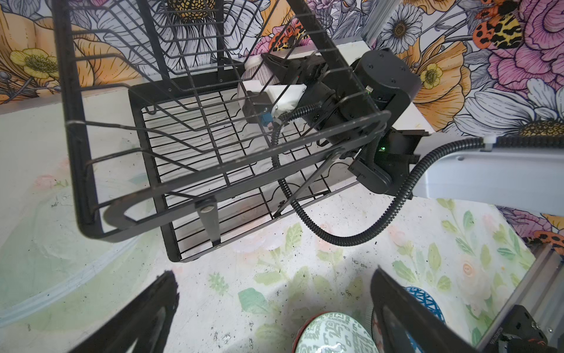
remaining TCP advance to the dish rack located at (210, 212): 3.4 cm
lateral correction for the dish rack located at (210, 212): left
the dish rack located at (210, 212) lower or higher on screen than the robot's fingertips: higher
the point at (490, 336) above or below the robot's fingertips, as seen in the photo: below
